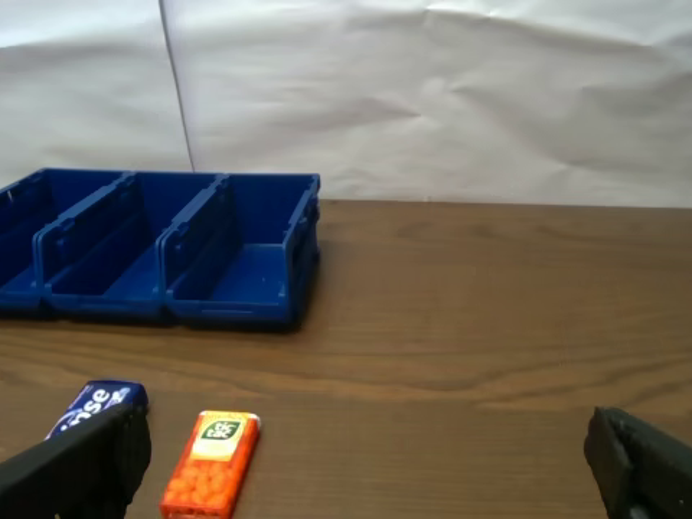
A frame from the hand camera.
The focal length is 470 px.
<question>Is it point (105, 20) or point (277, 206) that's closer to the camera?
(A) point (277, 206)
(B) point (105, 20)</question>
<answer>A</answer>
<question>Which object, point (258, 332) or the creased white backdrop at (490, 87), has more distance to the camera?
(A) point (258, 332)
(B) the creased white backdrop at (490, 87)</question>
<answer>B</answer>
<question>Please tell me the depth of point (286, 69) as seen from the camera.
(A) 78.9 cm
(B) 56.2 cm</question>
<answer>B</answer>
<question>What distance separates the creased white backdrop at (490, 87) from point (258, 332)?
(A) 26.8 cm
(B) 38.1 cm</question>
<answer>B</answer>
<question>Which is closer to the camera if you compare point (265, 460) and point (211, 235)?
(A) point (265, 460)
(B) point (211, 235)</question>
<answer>A</answer>
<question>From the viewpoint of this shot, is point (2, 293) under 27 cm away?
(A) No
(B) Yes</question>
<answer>A</answer>
